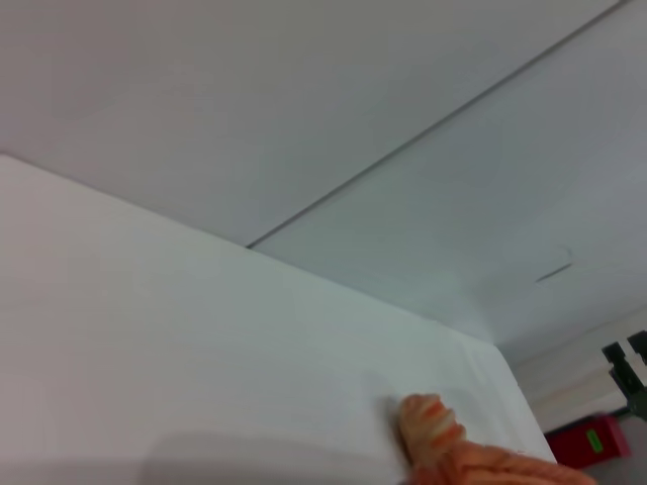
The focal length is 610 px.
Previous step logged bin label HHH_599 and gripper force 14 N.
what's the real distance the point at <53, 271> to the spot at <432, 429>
317 millimeters.
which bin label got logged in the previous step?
The logged bin label was HHH_599.
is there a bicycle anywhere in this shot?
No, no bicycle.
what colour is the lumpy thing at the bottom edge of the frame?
It's orange, with some paler patches.
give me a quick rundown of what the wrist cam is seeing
A tilted close view of plain white and grey panels with a dark seam, a lumpy object at the bottom, and a red item with a small green patch at lower right.
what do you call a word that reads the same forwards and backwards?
A palindrome.
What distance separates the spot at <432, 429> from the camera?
480 millimeters.
